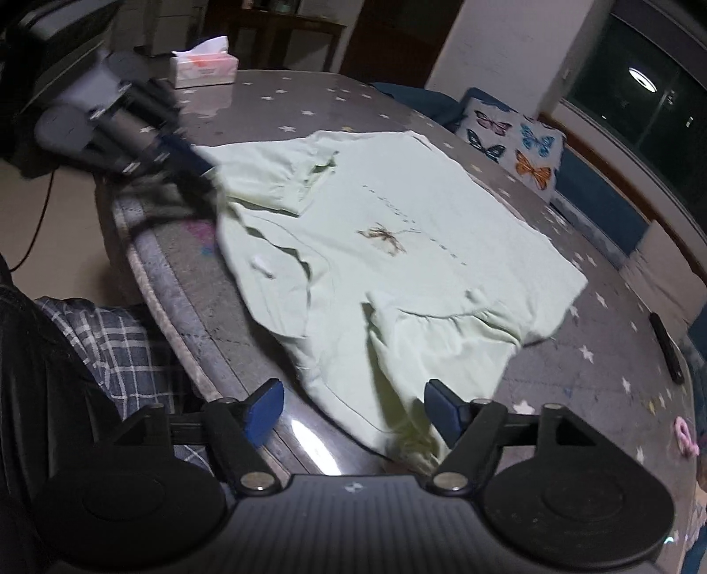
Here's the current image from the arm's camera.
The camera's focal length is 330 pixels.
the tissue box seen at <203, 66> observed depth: 42.2 cm
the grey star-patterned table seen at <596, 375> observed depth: 28.2 cm
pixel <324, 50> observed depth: 226.2 cm
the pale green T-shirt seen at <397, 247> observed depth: 29.8 cm
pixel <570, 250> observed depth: 46.5 cm
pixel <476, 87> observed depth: 169.6 cm
